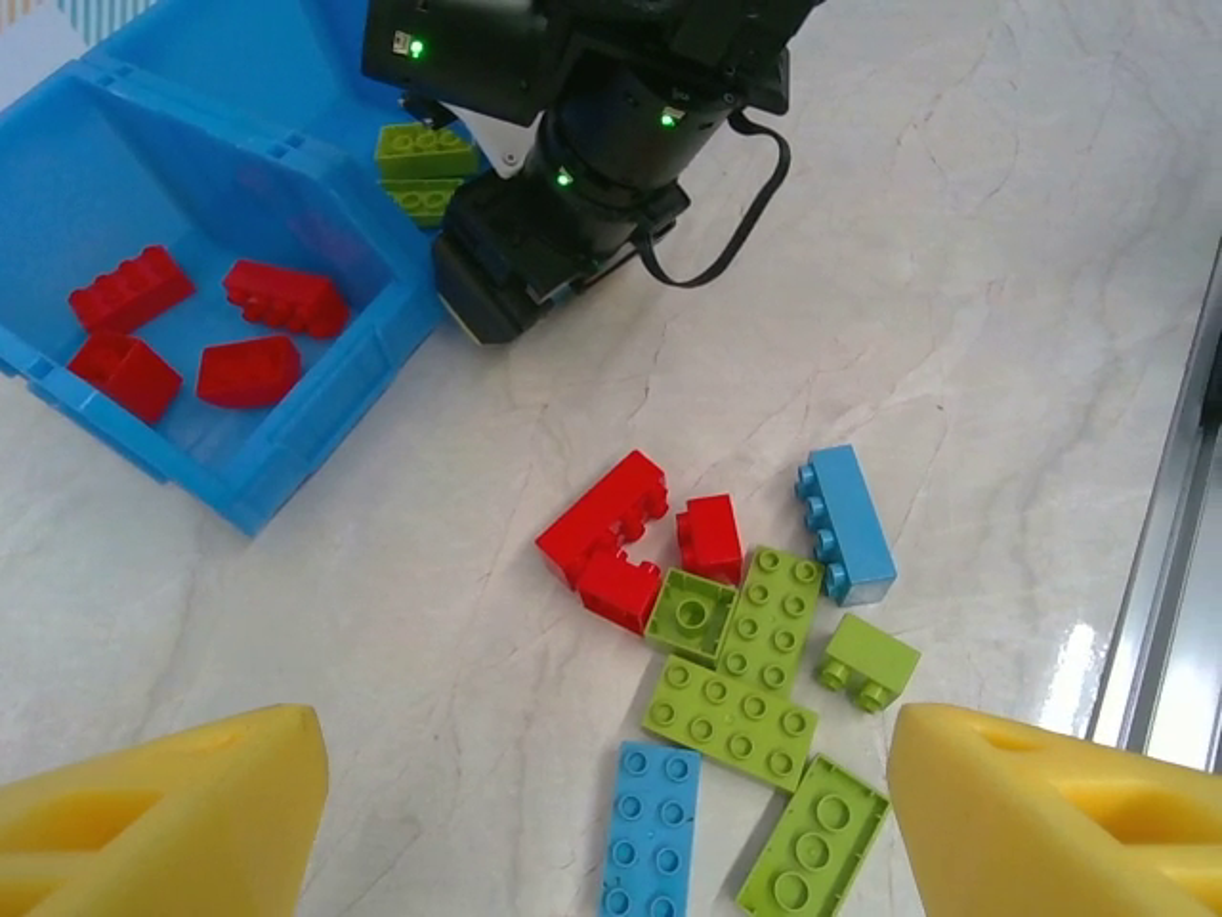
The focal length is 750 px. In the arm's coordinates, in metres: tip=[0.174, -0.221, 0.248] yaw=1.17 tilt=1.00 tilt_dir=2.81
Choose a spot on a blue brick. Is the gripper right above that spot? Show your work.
Blue brick: pixel (652, 830)
Where the gripper would land: (670, 854)
Offset right in the image ≈ -0.006 m
Offset up in the image ≈ 0.009 m
Image right, in the arm's axes = (cos(yaw), sin(yaw)) = (cos(1.17), sin(1.17)) = (0.390, 0.921)
Image up, in the arm's axes = (-sin(yaw), cos(yaw)) = (-0.921, 0.390)
Move = offset right × image right + offset up × image up = -0.006 × (0.390, 0.921) + 0.009 × (-0.921, 0.390) = (-0.011, -0.002) m
Target = tip + move = (0.174, -0.221) + (-0.011, -0.002) = (0.163, -0.223) m
Length of the move = √((-0.011)² + (-0.002)²) = 0.011 m
Lined up (within 0.02 m)? 0.011 < 0.02, so yes
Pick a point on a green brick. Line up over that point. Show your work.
Green brick: pixel (749, 730)
Where the gripper would land: (670, 854)
Offset right in the image ≈ 0.034 m
Offset up in the image ≈ 0.044 m
Image right, in the arm's axes = (cos(yaw), sin(yaw)) = (cos(1.17), sin(1.17)) = (0.390, 0.921)
Image up, in the arm's axes = (-sin(yaw), cos(yaw)) = (-0.921, 0.390)
Move = offset right × image right + offset up × image up = 0.034 × (0.390, 0.921) + 0.044 × (-0.921, 0.390) = (-0.027, 0.048) m
Target = tip + move = (0.174, -0.221) + (-0.027, 0.048) = (0.147, -0.173) m
Length of the move = √((-0.027)² + 0.048²) = 0.055 m
Lined up already (within 0.02 m)? 0.055 ≥ 0.02, so no
